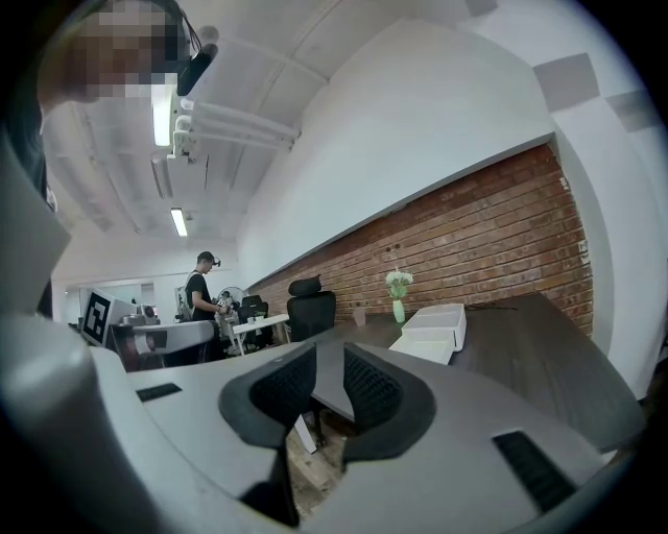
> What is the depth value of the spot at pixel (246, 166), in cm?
Roughly 216.8 cm from the viewpoint.
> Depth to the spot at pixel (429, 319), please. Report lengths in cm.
Estimated at 57.5 cm.
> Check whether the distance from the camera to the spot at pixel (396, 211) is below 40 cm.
no
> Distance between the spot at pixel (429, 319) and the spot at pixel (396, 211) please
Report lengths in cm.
About 73.2 cm apart.
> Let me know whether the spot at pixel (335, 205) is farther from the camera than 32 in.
yes
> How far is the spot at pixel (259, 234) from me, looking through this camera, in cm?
273.9 cm.
